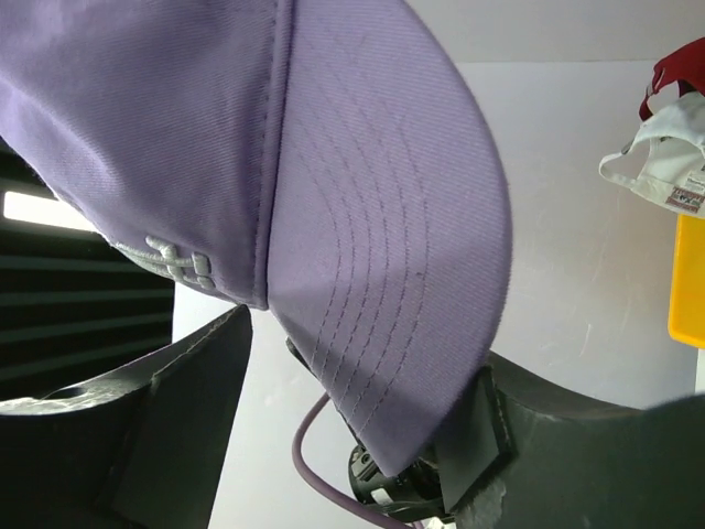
Measured in 3D, the distance from point x=678, y=72 to point x=23, y=285 is 234.3cm.
Taking depth into account, point x=185, y=129 and point x=357, y=68 are 4.9cm apart.
Measured from the camera, point x=678, y=72 is 50.0cm away.
Between point x=480, y=277 and point x=257, y=217, the distance is 6.4cm.
